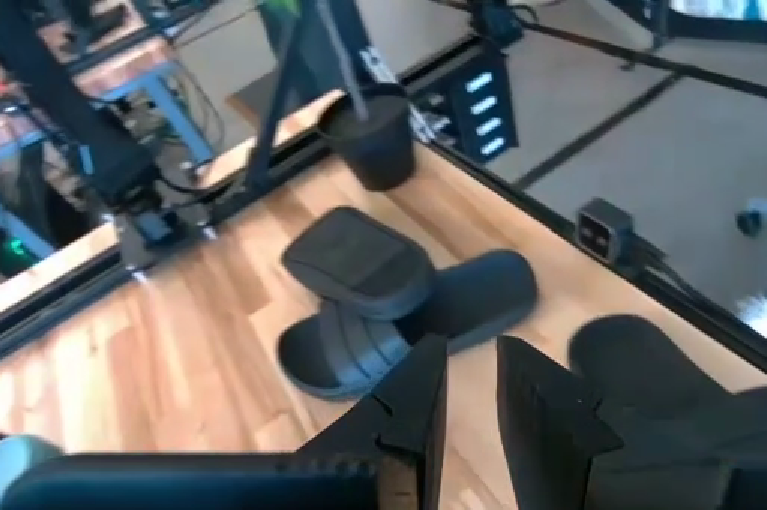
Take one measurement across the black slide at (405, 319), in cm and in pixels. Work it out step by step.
Actual size ≈ 24.8 cm
Edge pixels: (285, 373), (528, 266)
Apparent size = √((528 − 285)² + (373 − 266)²) = 266 px
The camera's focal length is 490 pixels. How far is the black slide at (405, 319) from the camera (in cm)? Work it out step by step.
Distance = focal length × actual size / apparent size = 490 × 24.8 / 266 = 45.7 cm
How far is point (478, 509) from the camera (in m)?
0.361
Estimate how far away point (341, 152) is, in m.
0.602
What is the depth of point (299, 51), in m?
0.647
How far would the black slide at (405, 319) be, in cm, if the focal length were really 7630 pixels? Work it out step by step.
Distance = focal length × actual size / apparent size = 7630 × 24.8 / 266 = 711.4 cm
